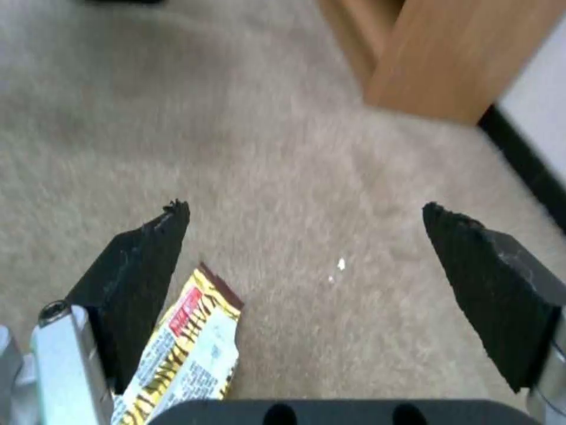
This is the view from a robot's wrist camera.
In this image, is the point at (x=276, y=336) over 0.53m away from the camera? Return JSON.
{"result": false}
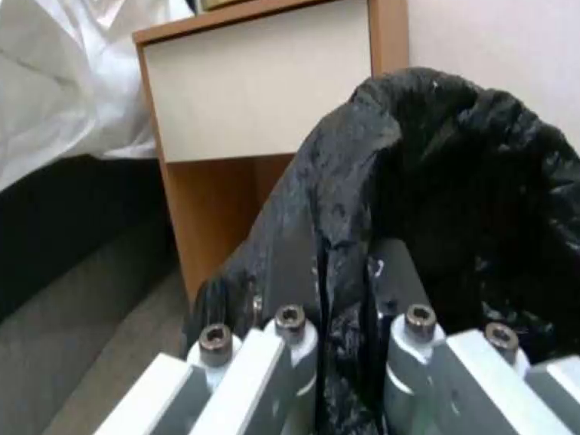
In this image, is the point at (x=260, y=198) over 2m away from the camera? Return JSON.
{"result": false}
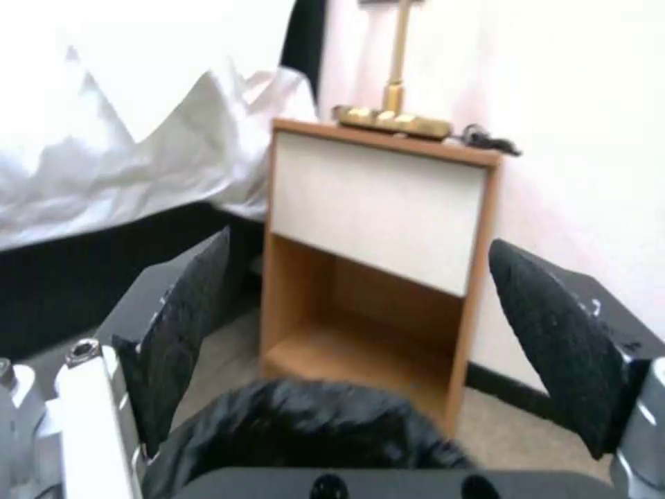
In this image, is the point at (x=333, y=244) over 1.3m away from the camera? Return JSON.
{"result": false}
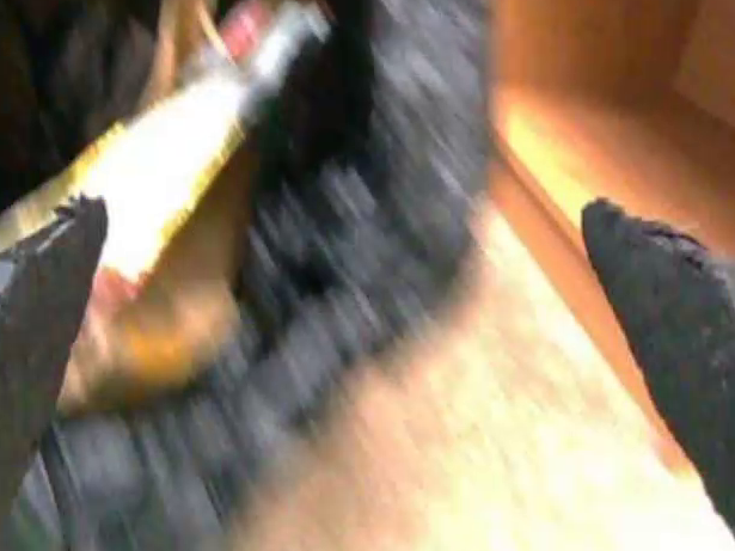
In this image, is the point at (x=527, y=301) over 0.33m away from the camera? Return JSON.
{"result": true}
